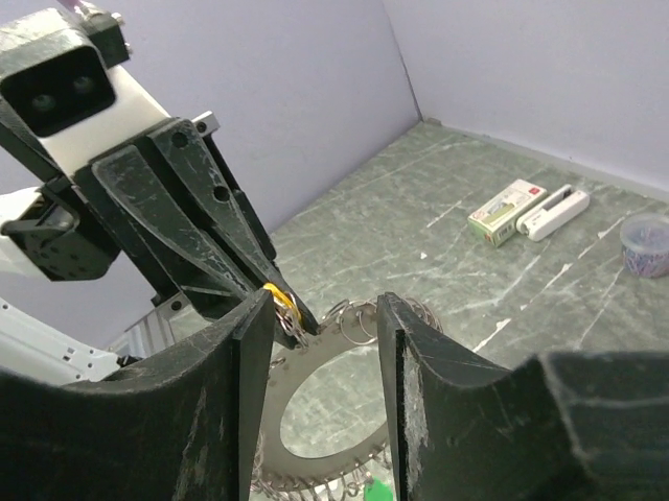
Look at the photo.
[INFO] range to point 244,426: 10.8 cm.
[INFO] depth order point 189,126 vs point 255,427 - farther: Point 189,126.
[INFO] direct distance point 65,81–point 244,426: 16.5 cm.
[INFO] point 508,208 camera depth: 61.9 cm.
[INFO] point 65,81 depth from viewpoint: 17.5 cm.
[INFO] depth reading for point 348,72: 84.9 cm.
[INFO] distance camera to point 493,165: 75.1 cm.
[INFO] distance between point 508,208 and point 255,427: 58.0 cm.
